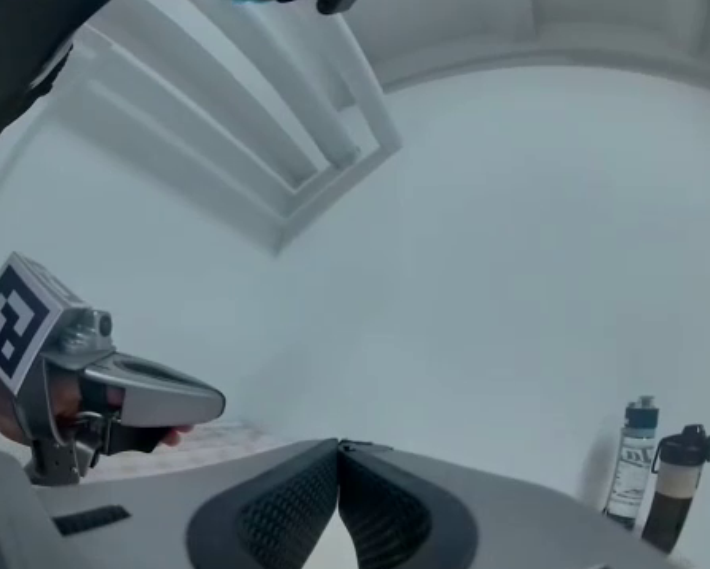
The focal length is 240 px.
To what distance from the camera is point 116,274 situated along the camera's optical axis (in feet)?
1.618

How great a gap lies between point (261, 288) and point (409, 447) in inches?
31.12

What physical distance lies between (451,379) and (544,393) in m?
0.218

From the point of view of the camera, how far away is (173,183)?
0.670m

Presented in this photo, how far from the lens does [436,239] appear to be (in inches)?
27.77

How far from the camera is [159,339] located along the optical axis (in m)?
0.576

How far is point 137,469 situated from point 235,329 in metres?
0.587

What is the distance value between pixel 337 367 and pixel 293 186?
923 mm

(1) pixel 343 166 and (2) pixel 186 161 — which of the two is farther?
(1) pixel 343 166

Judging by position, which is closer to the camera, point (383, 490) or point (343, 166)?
point (383, 490)

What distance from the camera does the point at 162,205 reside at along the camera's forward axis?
634mm

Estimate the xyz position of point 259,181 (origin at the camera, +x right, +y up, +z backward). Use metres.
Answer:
(-0.419, 0.470, -1.009)

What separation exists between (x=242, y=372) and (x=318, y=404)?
36.5 centimetres

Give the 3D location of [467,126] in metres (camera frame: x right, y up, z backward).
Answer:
(0.450, 0.640, -0.851)

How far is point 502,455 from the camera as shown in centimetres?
40.5

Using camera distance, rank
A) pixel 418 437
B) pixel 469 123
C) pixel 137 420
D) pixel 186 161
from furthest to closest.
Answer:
pixel 469 123 → pixel 186 161 → pixel 418 437 → pixel 137 420

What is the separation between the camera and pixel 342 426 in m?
0.581

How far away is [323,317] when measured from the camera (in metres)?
0.761

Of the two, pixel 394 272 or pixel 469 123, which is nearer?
pixel 394 272

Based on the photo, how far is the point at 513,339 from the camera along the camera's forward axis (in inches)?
19.90

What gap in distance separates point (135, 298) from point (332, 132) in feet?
3.046

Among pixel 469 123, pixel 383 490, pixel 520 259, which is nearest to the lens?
pixel 383 490

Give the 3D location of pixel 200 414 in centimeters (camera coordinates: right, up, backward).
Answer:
(-10.9, -8.9, -13.3)
